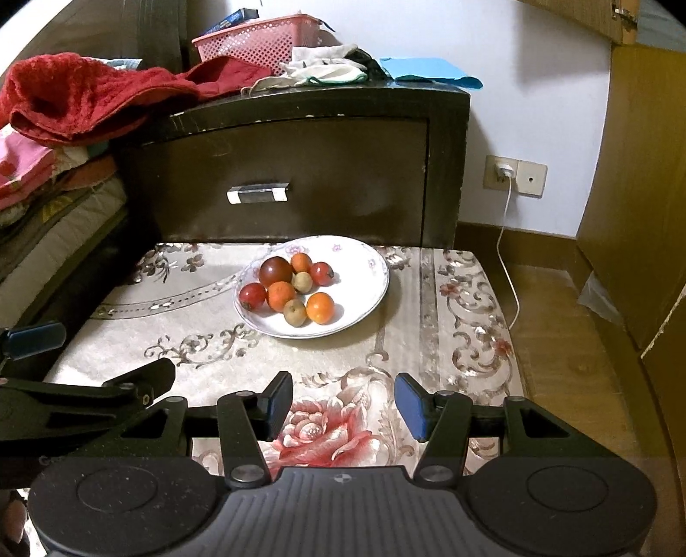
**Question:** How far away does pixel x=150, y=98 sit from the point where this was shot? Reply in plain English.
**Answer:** The distance between the camera and pixel x=150, y=98 comes out to 0.338 m.

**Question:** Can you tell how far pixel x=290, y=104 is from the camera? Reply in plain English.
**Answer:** As far as I can tell, pixel x=290, y=104 is 0.343 m from the camera.

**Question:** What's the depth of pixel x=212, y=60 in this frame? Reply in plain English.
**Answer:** The distance between the camera and pixel x=212, y=60 comes out to 0.480 m.

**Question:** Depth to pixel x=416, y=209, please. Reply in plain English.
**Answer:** From where the picture was taken, pixel x=416, y=209 is about 0.408 m away.

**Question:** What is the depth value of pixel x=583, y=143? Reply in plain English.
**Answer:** From the lens, pixel x=583, y=143 is about 0.594 m away.

